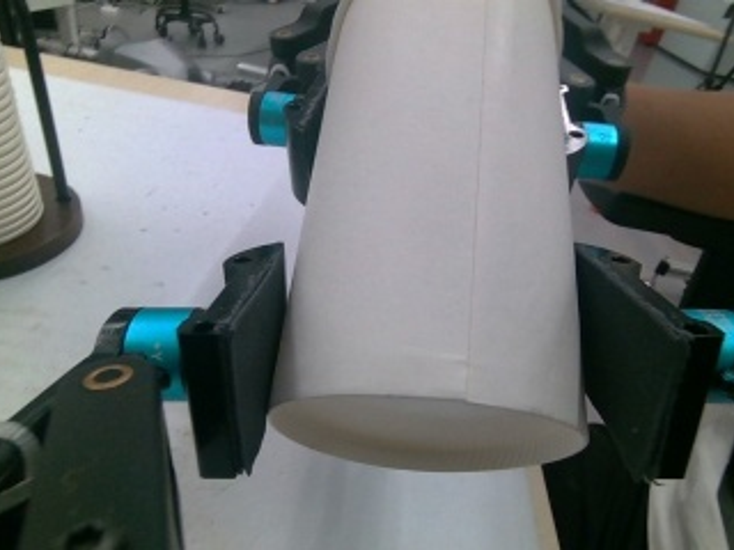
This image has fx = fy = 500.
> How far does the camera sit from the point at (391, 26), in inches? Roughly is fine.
about 4 in
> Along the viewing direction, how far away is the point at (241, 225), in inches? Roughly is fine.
about 13 in
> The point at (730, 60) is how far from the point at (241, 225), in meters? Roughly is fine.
about 2.50 m
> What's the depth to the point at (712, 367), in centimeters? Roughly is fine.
about 7 cm
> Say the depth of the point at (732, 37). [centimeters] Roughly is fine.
about 200 cm
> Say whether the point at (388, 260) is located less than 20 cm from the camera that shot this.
yes
